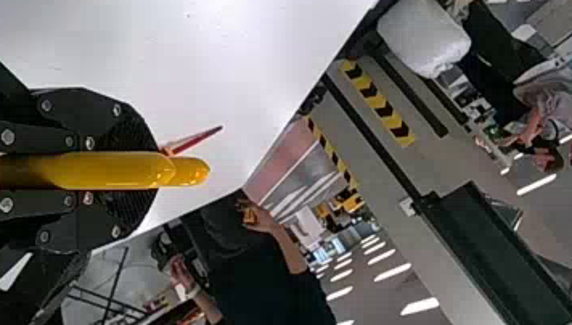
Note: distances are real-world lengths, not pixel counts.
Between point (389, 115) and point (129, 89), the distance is 2.5 m.
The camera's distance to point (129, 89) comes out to 0.4 m.
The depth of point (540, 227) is 2.6 m.
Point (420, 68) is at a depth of 2.4 m.
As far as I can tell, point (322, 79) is 2.0 m from the camera.
